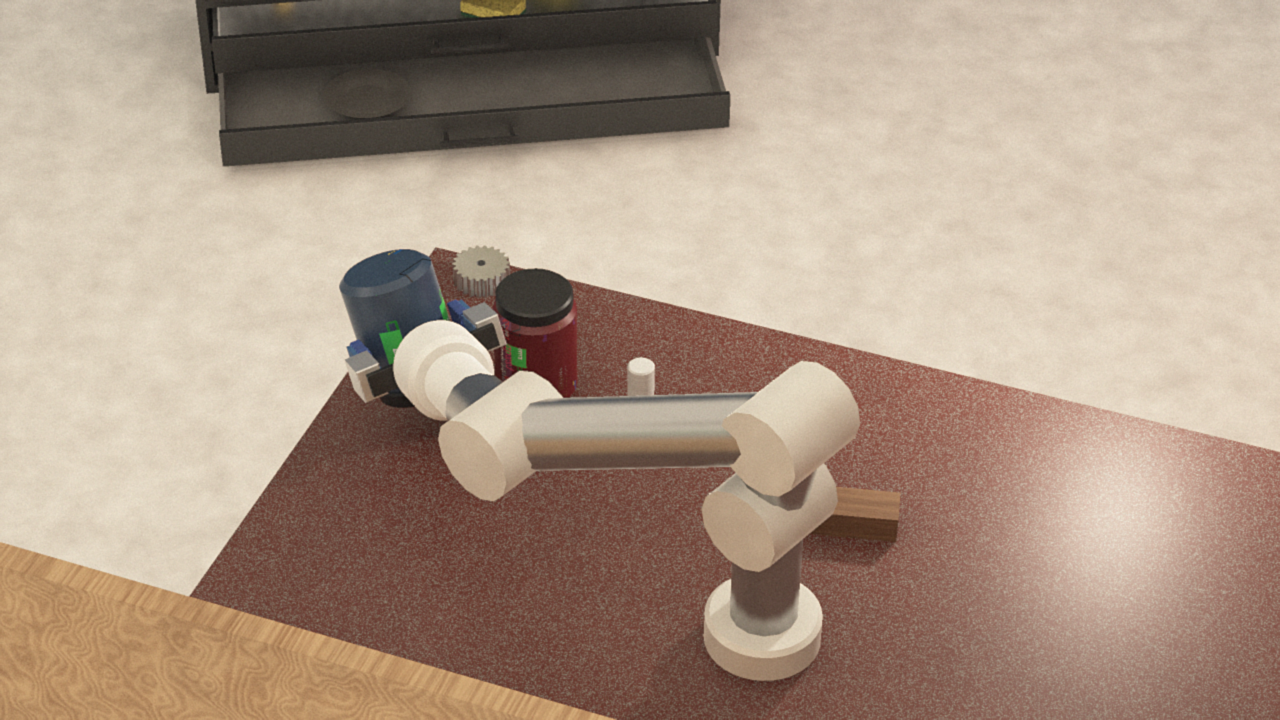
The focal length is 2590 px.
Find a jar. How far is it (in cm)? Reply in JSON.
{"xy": [538, 328], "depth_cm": 230.6}
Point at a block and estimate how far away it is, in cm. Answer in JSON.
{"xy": [863, 515], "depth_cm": 223.0}
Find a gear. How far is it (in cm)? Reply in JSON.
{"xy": [480, 270], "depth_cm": 249.1}
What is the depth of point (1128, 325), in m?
3.875
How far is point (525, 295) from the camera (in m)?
2.316
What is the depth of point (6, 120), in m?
4.248
